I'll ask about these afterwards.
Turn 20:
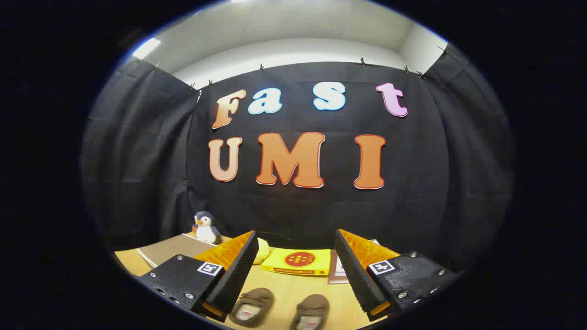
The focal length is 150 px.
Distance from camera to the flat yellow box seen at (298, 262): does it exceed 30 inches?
No
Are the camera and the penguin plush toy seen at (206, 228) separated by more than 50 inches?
No
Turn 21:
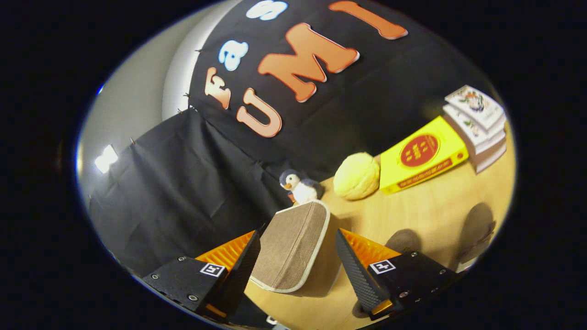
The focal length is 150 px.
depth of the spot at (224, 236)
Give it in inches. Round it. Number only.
31
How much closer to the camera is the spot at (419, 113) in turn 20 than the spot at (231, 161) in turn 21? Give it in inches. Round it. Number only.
18
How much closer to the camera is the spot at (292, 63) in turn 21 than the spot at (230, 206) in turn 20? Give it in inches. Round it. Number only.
16
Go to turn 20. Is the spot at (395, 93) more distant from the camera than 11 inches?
Yes
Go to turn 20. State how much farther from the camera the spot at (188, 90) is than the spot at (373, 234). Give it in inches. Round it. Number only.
10
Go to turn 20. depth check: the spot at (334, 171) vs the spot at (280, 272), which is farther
spot at (334, 171)
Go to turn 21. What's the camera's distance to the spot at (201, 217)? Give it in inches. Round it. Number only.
30
